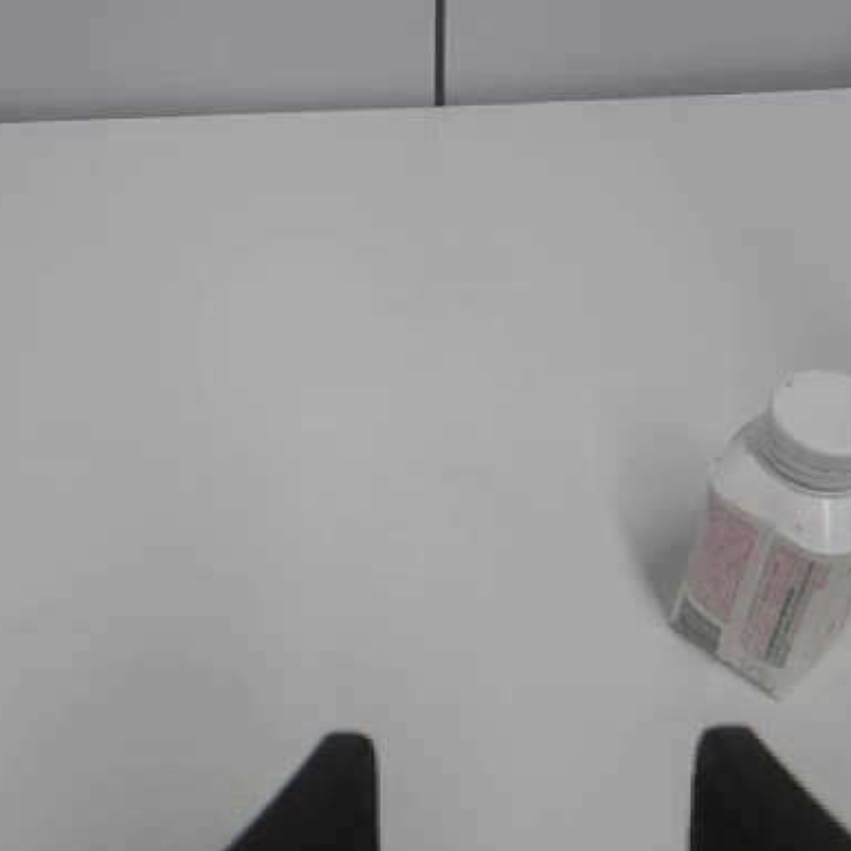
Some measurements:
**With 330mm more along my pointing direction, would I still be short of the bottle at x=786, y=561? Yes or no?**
No

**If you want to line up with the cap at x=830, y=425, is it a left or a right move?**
Right

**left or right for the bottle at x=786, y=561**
Right

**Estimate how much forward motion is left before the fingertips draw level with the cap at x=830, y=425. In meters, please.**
0.210m

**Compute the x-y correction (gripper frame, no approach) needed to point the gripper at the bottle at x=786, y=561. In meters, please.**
Right 0.081m and down 0.066m

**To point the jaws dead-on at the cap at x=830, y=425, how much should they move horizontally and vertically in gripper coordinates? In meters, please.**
Right 0.090m and down 0.021m

